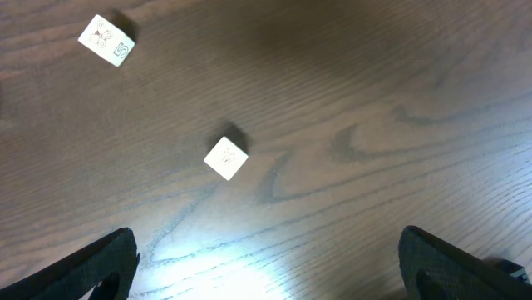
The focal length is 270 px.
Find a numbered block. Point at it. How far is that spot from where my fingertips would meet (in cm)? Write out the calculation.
Where the fingertips would meet: at (263, 248), depth ≈ 9.5 cm
Numbered block: at (102, 37), depth ≈ 24.5 cm
Forward = object depth − fingertip depth = 24.5 − 9.5 = 15.0 cm
Right of the fingertips ≈ -14.7 cm
Down from the fingertips ≈ -13.6 cm
Total distance = √(forward² + right² + down²) = √(15.0² + (-14.7)² + (-13.6)²) = 25.0 cm
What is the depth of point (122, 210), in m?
0.275
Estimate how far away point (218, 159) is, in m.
0.251
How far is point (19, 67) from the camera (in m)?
0.268
